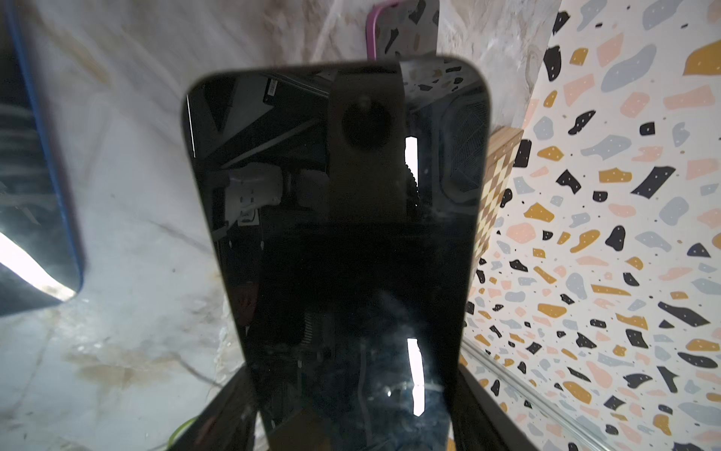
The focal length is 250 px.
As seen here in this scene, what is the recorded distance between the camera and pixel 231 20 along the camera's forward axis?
118 millimetres

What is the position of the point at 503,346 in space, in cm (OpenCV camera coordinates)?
(47.1, 33.4, 81.0)

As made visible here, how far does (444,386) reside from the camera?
3.31 inches

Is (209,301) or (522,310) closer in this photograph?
(209,301)

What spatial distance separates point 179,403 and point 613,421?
0.971 metres

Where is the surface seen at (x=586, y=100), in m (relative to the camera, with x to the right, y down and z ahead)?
(0.374, -0.203, 0.410)

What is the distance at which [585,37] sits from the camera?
1.244 feet

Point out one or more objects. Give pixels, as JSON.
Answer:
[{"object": "blue-edged phone", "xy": [39, 194]}]

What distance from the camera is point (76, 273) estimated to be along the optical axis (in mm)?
119

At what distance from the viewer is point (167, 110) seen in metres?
0.118

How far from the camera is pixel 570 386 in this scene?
69.0 centimetres

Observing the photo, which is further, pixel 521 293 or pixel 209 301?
pixel 521 293

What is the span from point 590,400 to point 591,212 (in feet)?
1.695

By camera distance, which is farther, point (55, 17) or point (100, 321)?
point (100, 321)

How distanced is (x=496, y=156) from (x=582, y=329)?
52.3 cm

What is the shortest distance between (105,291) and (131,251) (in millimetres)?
23

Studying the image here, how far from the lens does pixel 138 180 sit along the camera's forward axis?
4.78 inches

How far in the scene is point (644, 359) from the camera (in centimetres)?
52.6
